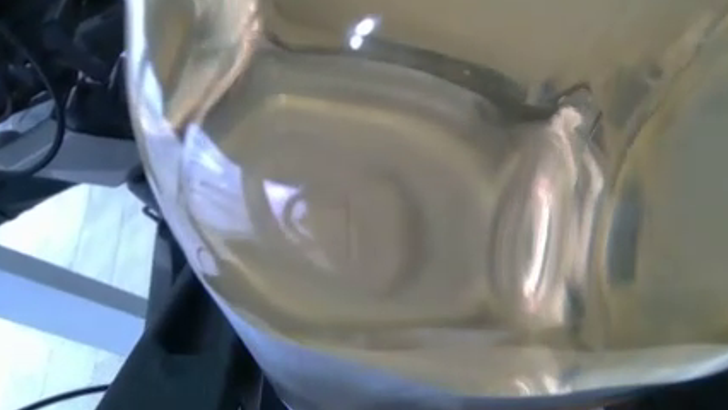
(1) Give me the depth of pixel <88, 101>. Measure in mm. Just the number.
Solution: 423
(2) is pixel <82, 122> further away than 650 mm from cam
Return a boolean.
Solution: False
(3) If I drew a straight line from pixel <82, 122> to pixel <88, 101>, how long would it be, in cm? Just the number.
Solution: 1.8
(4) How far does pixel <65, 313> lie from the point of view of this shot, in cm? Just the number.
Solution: 165.8
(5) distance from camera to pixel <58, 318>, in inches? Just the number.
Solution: 64.8
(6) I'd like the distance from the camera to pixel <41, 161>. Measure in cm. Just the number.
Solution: 42.8
